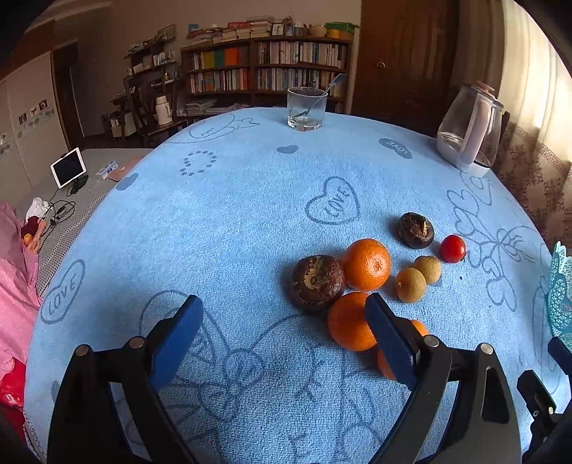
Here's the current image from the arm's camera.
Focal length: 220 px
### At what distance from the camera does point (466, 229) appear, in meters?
0.211 meters

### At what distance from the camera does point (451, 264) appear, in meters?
0.179 meters

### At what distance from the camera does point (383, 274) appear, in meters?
0.146 meters

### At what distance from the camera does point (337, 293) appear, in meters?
0.140 meters

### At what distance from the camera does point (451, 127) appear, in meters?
0.350 meters

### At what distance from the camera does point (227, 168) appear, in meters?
0.266 meters

